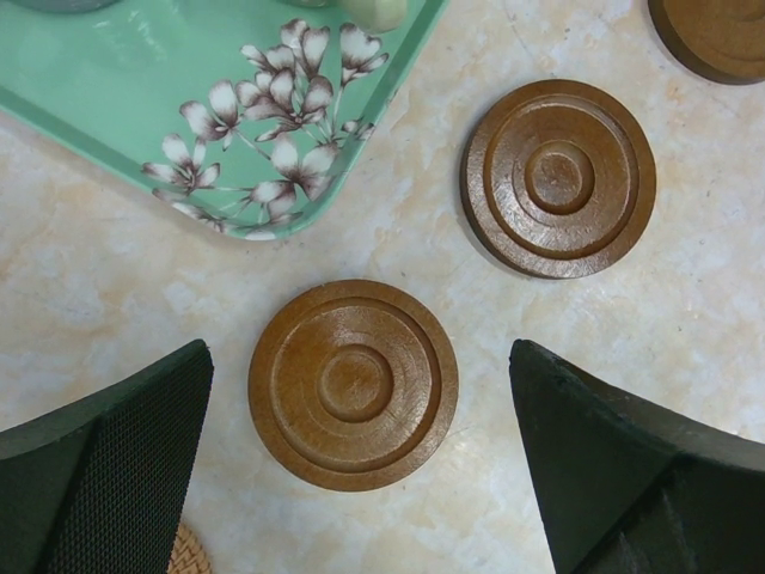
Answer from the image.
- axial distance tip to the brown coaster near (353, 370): 6.0 centimetres
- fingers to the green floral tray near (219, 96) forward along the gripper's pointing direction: 16.9 centimetres
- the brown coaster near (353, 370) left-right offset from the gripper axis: left: 0.4 centimetres
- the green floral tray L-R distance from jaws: left: 7.4 centimetres
